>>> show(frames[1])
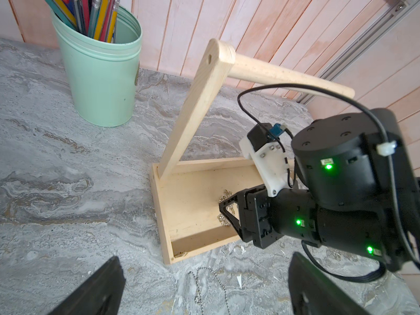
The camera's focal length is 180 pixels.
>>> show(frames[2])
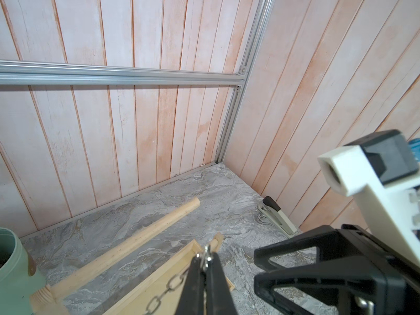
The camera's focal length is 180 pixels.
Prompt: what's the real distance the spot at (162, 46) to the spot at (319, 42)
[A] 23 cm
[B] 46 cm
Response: B

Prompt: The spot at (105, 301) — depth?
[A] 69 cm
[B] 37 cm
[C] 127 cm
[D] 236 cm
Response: B

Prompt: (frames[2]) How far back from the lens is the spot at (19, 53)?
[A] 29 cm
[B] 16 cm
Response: A

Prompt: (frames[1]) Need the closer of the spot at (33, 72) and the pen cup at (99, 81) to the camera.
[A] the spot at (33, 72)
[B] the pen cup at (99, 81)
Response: B

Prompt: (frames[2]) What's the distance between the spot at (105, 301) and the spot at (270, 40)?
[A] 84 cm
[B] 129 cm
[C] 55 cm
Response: A

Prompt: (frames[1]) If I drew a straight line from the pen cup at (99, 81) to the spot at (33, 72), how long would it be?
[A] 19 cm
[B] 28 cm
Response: A

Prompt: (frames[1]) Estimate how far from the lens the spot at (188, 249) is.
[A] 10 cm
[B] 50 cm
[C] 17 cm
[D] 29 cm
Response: D

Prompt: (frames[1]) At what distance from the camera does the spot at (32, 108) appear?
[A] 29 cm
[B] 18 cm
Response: A

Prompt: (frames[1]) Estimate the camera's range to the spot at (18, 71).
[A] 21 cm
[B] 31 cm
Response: B

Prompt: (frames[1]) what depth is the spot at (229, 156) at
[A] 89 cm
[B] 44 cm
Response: B

